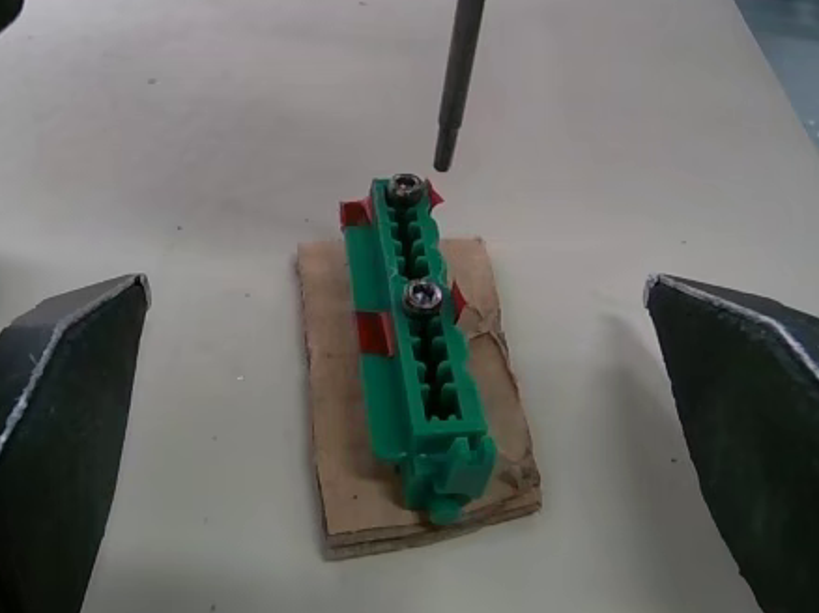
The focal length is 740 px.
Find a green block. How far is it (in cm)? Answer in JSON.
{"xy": [427, 423], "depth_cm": 8.4}
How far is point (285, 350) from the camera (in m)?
0.109
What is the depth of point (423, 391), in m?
0.088
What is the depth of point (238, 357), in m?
0.108
